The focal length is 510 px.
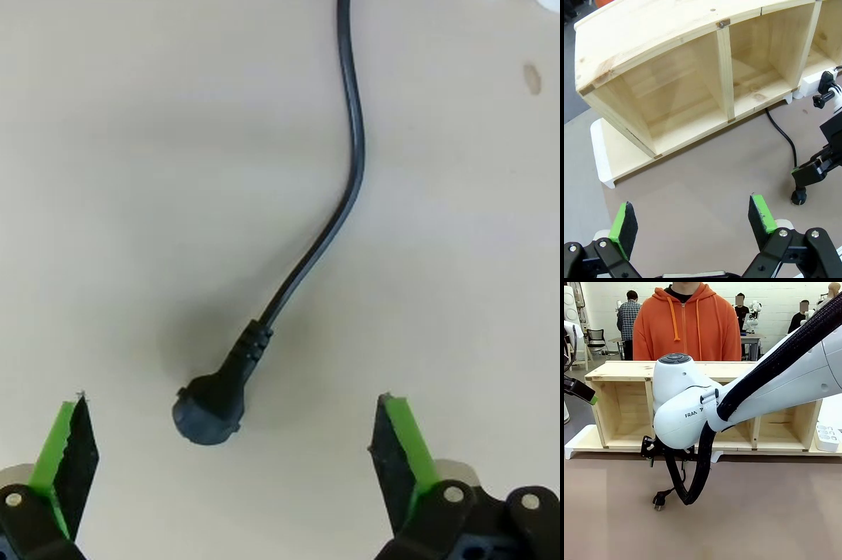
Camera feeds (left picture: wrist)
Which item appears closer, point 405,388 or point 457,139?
point 457,139

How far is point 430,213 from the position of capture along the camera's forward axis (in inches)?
9.85

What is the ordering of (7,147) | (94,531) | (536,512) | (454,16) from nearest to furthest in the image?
(536,512), (454,16), (7,147), (94,531)

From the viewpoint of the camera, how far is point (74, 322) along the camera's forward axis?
27.2 centimetres

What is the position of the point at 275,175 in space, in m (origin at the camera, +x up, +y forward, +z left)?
(0.052, 0.251, 0.002)

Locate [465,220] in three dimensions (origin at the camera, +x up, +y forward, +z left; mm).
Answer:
(30, 250, -95)

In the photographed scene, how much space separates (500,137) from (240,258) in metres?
0.15

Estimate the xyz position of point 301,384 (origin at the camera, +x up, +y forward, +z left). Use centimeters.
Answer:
(-5.6, 27.1, -1.2)

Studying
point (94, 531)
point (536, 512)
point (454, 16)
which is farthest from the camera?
point (94, 531)

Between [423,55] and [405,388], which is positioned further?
[405,388]

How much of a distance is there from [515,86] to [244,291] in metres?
0.18

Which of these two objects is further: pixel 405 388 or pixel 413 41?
pixel 405 388

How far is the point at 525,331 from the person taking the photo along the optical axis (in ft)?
0.85

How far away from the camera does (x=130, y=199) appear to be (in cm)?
25.7

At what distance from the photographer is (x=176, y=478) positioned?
0.29 metres

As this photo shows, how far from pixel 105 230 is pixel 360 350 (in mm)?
149

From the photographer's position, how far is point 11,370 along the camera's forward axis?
28.2 cm

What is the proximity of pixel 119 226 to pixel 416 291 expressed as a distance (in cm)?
15.8

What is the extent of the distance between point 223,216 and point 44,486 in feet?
0.59

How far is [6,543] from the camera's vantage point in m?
0.08

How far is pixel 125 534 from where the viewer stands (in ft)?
0.98

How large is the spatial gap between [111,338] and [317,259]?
12.0 centimetres

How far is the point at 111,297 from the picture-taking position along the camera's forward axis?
268 millimetres
